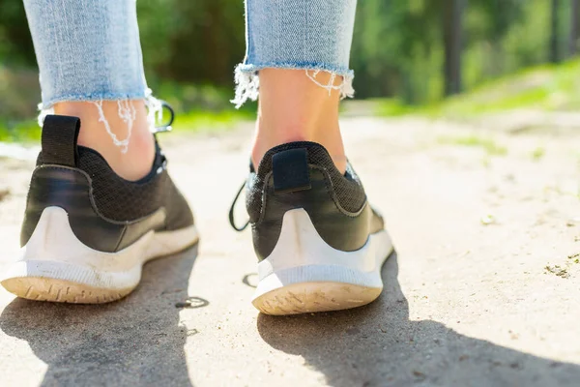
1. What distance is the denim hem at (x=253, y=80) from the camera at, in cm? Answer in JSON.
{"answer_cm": 57.8}
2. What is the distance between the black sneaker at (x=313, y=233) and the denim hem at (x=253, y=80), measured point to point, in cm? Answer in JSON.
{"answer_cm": 11.5}
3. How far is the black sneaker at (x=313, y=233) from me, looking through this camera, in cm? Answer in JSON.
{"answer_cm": 54.2}
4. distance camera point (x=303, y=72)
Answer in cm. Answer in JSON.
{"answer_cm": 53.9}
